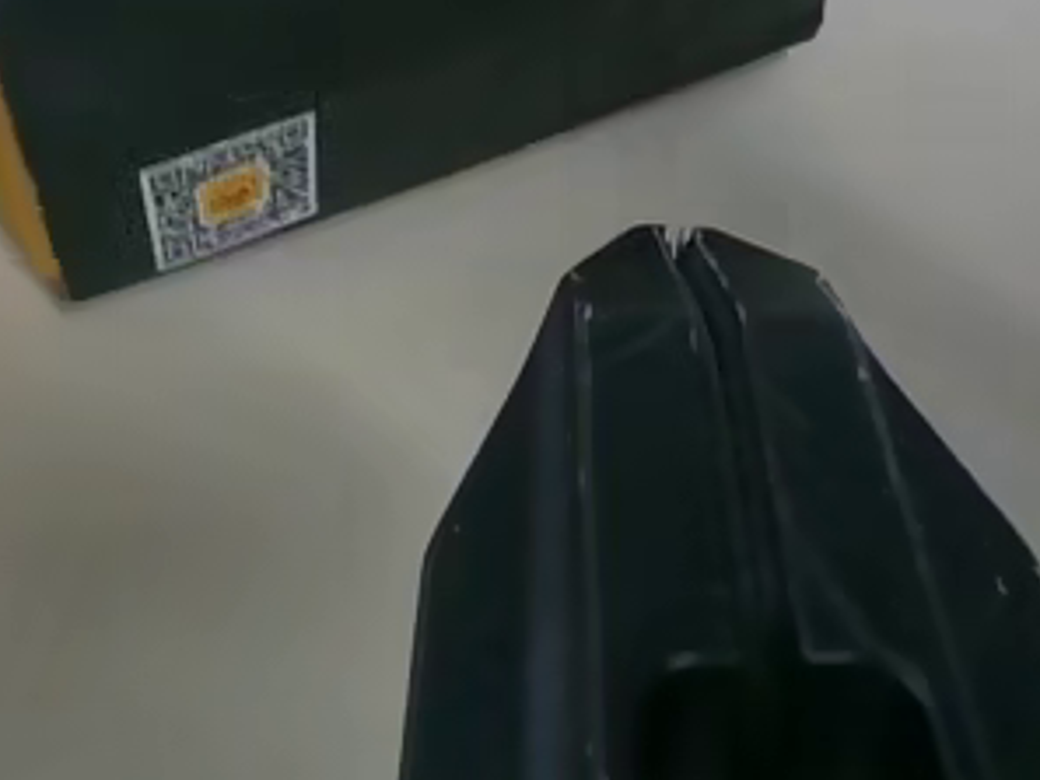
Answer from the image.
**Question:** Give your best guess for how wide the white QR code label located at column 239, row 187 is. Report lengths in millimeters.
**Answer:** 22 millimeters wide.

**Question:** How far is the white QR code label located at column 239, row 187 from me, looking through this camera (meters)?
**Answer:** I'd estimate 0.182 meters.

